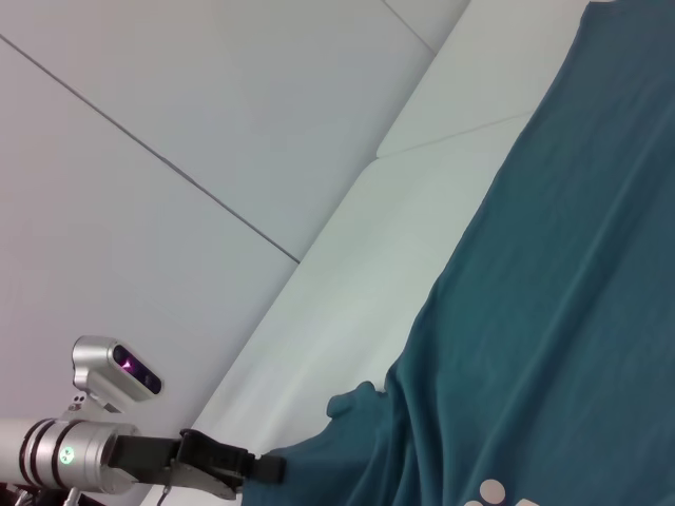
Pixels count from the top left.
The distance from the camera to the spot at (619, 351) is 36 centimeters.
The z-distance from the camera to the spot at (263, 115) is 94 centimeters.
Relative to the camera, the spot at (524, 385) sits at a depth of 40 centimeters.
